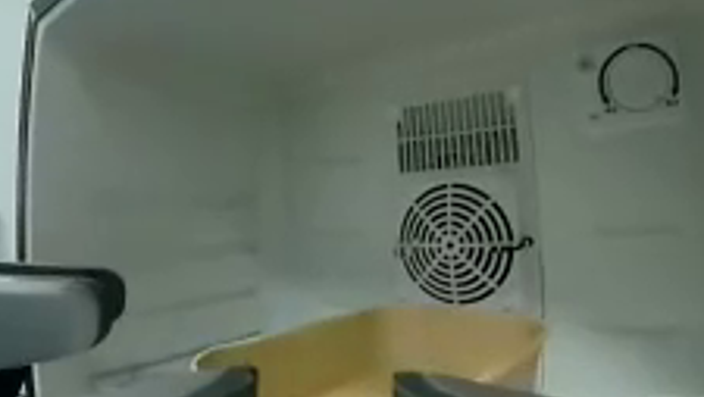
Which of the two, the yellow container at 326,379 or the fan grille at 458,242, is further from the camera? fan grille
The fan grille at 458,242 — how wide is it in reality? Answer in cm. 8.0
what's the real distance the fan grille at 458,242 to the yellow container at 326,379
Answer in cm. 12.2
